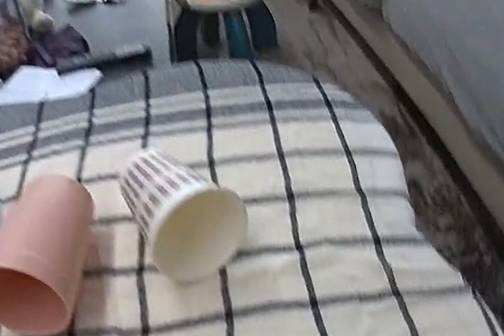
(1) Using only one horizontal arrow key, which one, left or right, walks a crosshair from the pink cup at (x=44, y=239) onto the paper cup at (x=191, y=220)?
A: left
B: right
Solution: B
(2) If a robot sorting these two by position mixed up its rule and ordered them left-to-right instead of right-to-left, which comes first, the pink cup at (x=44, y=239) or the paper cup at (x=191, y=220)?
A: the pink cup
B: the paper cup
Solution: A
